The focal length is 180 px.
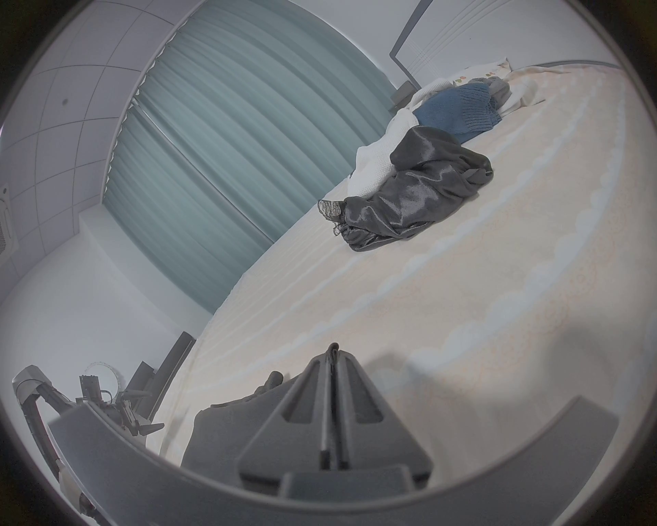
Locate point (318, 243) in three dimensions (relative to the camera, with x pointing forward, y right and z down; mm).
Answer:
(411, -22, -46)

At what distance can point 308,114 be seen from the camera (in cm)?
112.5

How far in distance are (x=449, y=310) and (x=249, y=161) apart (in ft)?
5.527

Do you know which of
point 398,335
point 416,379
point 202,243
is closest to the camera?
point 416,379

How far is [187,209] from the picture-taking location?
4.941 ft

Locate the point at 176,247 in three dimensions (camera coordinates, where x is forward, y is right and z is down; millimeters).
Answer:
(1733, -1834, -197)

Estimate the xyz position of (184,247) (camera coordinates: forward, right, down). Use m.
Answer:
(1.732, -1.679, -0.191)

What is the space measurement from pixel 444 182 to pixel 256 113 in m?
1.639

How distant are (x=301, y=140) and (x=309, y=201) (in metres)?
0.514

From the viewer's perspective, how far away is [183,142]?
116.9 centimetres

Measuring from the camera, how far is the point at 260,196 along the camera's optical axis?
1473 millimetres

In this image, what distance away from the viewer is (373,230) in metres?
0.205

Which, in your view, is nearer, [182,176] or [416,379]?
[416,379]

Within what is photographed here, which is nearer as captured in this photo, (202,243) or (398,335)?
(398,335)

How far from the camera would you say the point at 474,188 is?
133 mm

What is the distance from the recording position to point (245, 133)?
118.6 cm

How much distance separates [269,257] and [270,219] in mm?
787

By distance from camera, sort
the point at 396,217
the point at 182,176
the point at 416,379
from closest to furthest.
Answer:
the point at 416,379 < the point at 396,217 < the point at 182,176

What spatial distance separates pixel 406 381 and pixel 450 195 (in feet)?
0.522

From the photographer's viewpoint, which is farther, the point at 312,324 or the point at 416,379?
the point at 312,324

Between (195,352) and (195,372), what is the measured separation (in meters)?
0.309

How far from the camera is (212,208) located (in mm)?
1515

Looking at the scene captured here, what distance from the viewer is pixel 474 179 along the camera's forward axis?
0.132m
